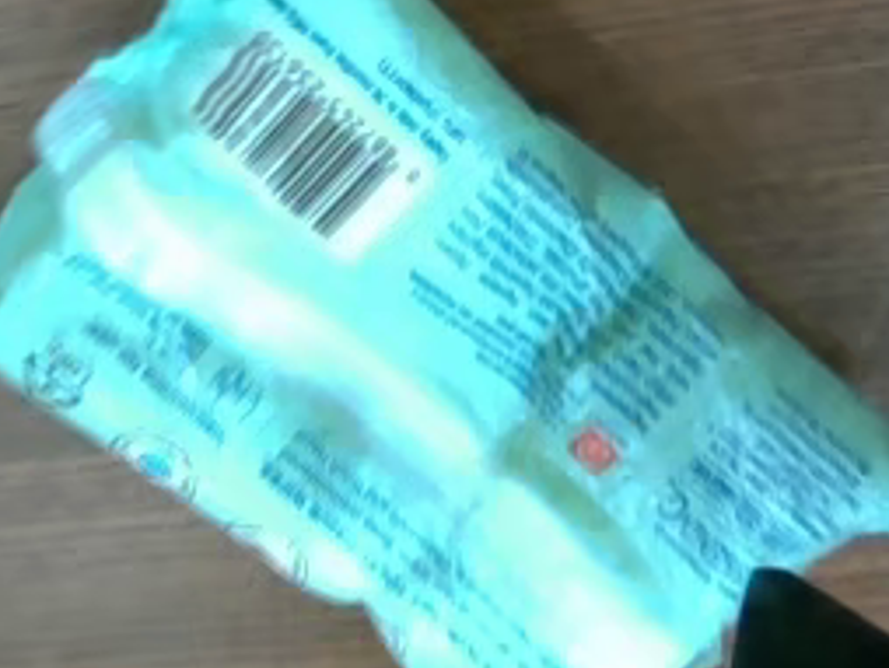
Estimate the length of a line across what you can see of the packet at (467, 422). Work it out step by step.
Physical size: about 11.0 cm
Edges: (94, 67), (715, 658)
Size in pixels = sqrt((715 - 94)^2 + (658 - 67)^2) = 857 px
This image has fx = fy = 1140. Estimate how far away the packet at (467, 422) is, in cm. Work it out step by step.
Distance = focal length * physical size / size in pixels = 1140 * 11.0 / 857 = 14.6 cm
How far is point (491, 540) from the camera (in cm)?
14.6
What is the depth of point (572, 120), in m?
0.155
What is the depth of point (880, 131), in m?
0.151
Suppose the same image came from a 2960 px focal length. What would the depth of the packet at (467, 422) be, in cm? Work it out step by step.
Distance = focal length * physical size / size in pixels = 2960 * 11.0 / 857 = 38.0 cm
